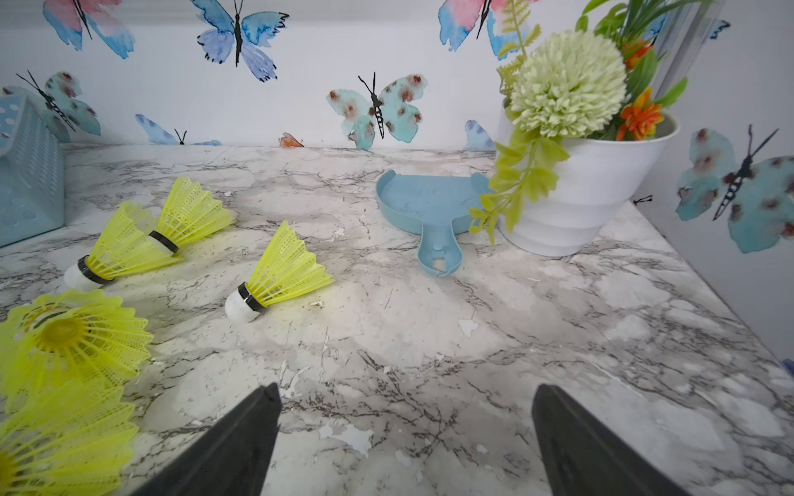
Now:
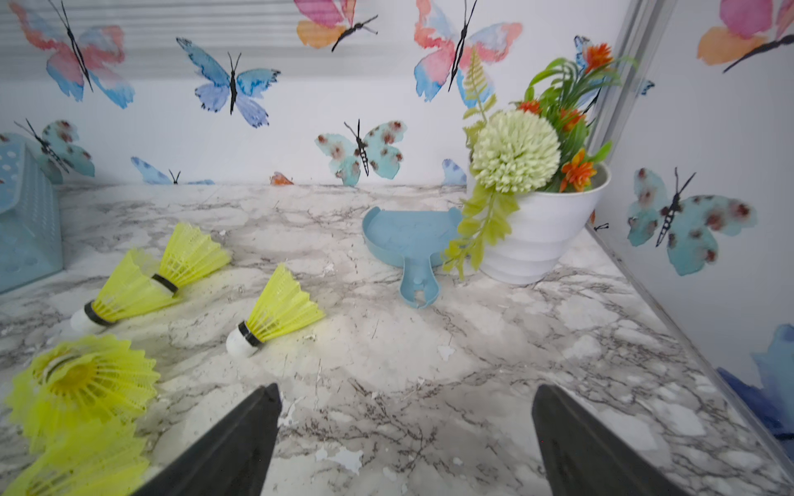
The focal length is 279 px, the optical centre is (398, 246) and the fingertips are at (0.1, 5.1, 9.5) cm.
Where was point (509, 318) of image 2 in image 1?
[541, 293]
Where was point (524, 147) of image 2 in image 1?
[582, 76]
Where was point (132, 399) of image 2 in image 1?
[124, 360]
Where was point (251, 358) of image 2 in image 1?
[252, 323]
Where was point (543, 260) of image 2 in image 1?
[585, 227]
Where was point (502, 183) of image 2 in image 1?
[549, 125]
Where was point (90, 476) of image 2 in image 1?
[74, 440]
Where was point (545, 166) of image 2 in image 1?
[606, 102]
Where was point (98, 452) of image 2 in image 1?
[85, 414]
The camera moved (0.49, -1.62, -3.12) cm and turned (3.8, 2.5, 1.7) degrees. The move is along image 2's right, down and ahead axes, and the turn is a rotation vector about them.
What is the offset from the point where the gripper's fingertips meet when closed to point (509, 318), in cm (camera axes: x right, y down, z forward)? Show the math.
Match in image 1: (541, 293)
Lens distortion: small
Without the rotation = (541, 293) rotated by (-3.8, -2.5, -1.7) degrees = (529, 307)
Disparity in x = 529 - 509 = 20 px
Pixels from centre = 529 - 398 = 131 px
Depth = (focal length * move right - pixels from centre * move ahead) / disparity = (279 * 0.49 - 131 * (-3.12)) / 20 = (136.71 - (-408.72)) / 20 = 545.43 / 20 = 27.3 cm
Right of the camera: about 10.9 cm
Down from the camera: about 6.6 cm
Offset = (right, down, depth) - fingertips = (10.9, 6.6, 27.3) - (0.1, 5.1, 9.5) = (10.8, 1.5, 17.8) cm
Would closing now pinch that exact spot? no
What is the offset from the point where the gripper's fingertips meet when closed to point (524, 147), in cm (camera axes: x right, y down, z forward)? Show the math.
Match in image 1: (582, 76)
Lens distortion: small
Without the rotation = (582, 76) rotated by (-3.8, -2.5, -1.7) degrees = (554, 100)
Disparity in y = 100 - 147 = -47 px
Pixels from centre = 100 - 246 = -146 px
Depth = (focal length * move down - pixels from centre * move ahead) / disparity = (279 * (-1.62) - (-146) * (-3.12)) / (-47) = (-451.98 - 455.52) / (-47) = -907.5 / (-47) = 19.3 cm
Right of the camera: about 8.7 cm
Down from the camera: about -6.4 cm
Offset = (right, down, depth) - fingertips = (8.7, -6.4, 19.3) - (0.1, 5.1, 9.5) = (8.6, -11.5, 9.8) cm
Would closing now pinch that exact spot? no
